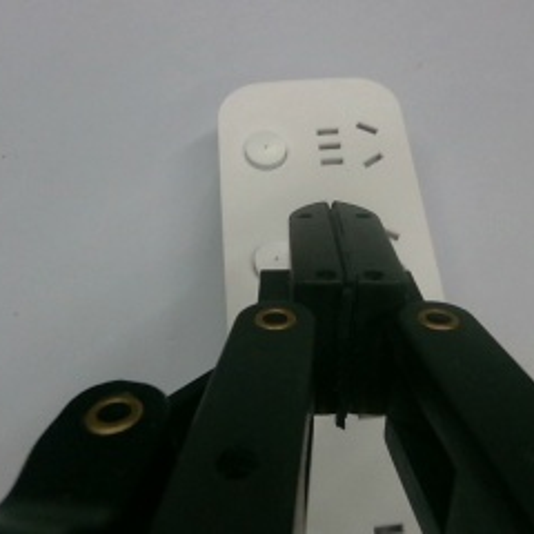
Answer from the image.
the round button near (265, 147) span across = 1.4 cm
